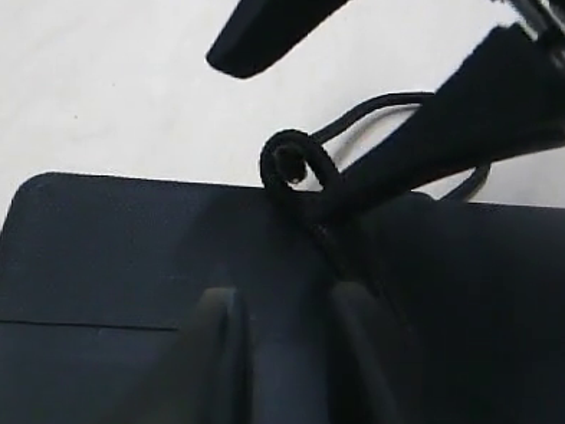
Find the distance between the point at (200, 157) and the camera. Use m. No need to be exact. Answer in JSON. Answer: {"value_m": 0.34}
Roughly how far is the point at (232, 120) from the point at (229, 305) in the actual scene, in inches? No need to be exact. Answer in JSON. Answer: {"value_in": 10}
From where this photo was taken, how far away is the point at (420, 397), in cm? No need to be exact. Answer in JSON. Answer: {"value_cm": 8}
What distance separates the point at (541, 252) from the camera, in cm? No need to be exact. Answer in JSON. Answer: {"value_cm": 24}
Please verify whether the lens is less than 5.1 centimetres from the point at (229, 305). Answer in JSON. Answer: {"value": false}
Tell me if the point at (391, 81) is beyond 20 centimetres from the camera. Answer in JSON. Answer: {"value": true}
